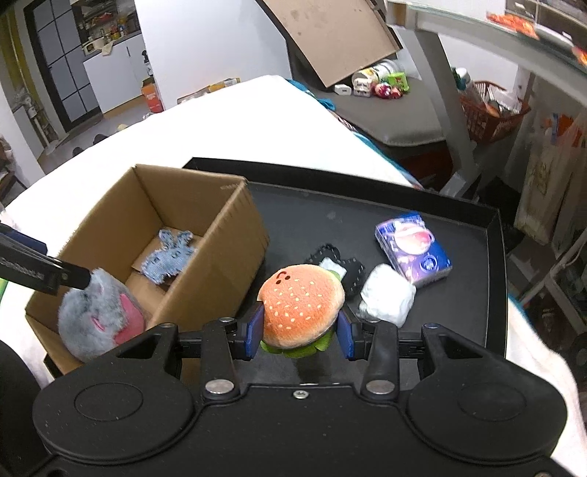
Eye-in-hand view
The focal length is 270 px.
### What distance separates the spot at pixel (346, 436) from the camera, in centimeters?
The spot at pixel (346, 436) sits about 4.2 centimeters away.

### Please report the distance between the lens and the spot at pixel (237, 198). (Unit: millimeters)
194 millimeters or so.

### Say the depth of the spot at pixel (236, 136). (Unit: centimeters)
Estimated at 44.6 centimeters.

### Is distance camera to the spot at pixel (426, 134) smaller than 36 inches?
yep

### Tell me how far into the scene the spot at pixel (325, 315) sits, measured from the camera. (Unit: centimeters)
I'd estimate 12.1 centimeters.

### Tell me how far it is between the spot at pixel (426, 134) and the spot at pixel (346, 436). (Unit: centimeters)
Approximately 53.7 centimeters.

